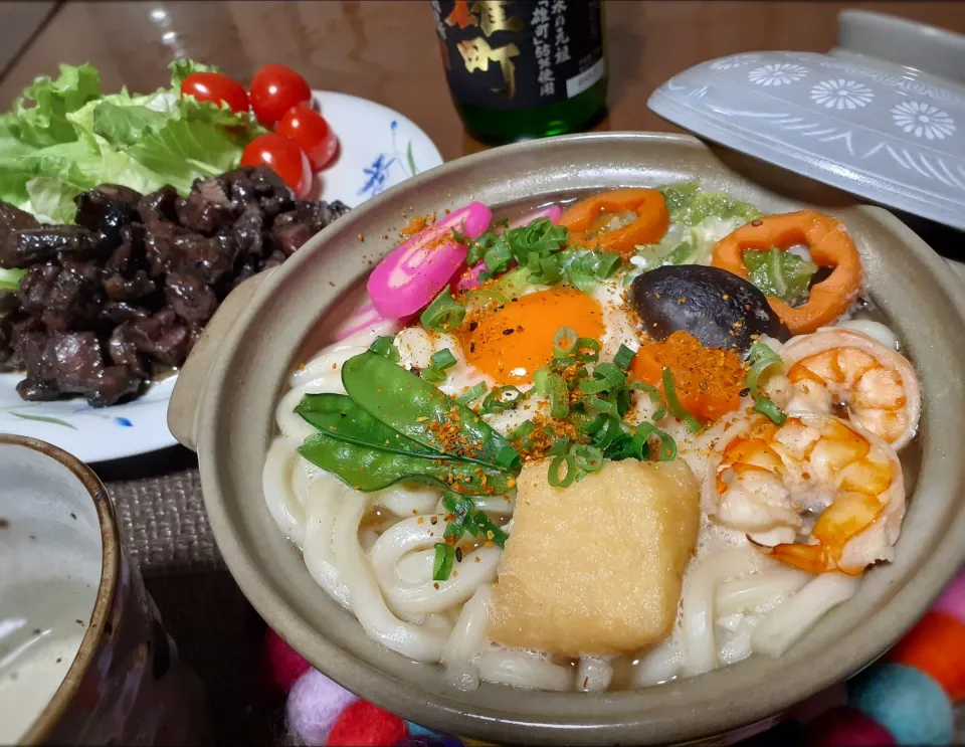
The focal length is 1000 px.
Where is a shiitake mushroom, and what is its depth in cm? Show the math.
Location: (705, 307)
Edges: (630, 289), (787, 329)
Span in pixels = √((787 − 630)² + (329 − 289)²) = 162 px
Physical span ≈ 4.9 cm
Depth = focal length × physical span / span in pixels = 1000 × 4.9 / 162 = 30.2 cm
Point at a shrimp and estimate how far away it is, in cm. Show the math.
Location: (808, 491)
Edges: (708, 462), (903, 517)
Span in pixels = √((903 − 708)² + (517 − 462)²) = 203 px
Physical span ≈ 5.2 cm
Depth = focal length × physical span / span in pixels = 1000 × 5.2 / 203 = 25.6 cm
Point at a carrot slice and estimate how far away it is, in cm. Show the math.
Location: (821, 250)
Edges: (739, 228), (855, 295)
Span in pixels = √((855 − 739)² + (295 − 228)²) = 134 px
Physical span ≈ 4.2 cm
Depth = focal length × physical span / span in pixels = 1000 × 4.2 / 134 = 31.3 cm
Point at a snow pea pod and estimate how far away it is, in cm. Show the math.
Location: (399, 469)
Edges: (299, 452), (514, 483)
Span in pixels = √((514 − 299)² + (483 − 452)²) = 217 px
Physical span ≈ 6.3 cm
Depth = focal length × physical span / span in pixels = 1000 × 6.3 / 217 = 29.0 cm
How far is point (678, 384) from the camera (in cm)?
28.5
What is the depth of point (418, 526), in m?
0.285
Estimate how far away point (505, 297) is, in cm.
32.8
